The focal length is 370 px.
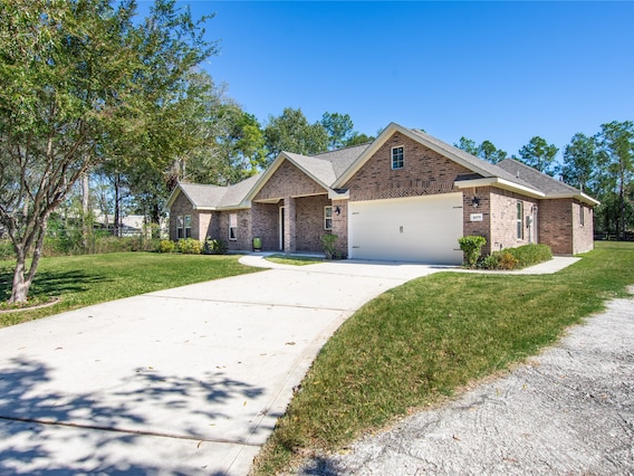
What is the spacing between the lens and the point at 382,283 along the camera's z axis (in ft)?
32.4

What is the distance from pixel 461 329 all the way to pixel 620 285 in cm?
611

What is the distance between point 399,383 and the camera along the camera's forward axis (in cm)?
371

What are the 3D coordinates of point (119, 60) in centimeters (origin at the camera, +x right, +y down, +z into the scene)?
(-377, -338, 717)

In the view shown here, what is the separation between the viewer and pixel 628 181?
43070 mm

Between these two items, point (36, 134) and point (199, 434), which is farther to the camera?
point (36, 134)

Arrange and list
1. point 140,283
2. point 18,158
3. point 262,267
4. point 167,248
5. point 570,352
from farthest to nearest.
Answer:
point 167,248 > point 262,267 > point 140,283 > point 18,158 > point 570,352

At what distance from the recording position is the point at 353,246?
55.4ft

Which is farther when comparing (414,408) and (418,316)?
(418,316)

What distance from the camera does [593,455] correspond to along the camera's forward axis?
98.9 inches

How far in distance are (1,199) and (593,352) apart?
15076 mm

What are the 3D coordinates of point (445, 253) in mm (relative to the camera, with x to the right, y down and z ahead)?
(4987, 586, 14444)

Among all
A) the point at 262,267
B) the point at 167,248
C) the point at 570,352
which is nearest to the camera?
the point at 570,352

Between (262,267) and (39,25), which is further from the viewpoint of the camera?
(262,267)

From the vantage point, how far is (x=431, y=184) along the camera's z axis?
14.0 meters

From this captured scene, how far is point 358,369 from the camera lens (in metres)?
4.08

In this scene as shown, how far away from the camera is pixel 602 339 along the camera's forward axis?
494 centimetres

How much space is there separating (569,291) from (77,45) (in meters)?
11.1

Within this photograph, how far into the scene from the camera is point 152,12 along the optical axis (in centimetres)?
816

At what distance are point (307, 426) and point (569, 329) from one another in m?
4.46

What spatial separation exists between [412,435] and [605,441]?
1.35 metres

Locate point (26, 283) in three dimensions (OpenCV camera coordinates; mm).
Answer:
(-6123, 954, 7903)

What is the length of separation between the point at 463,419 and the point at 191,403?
2.34 metres
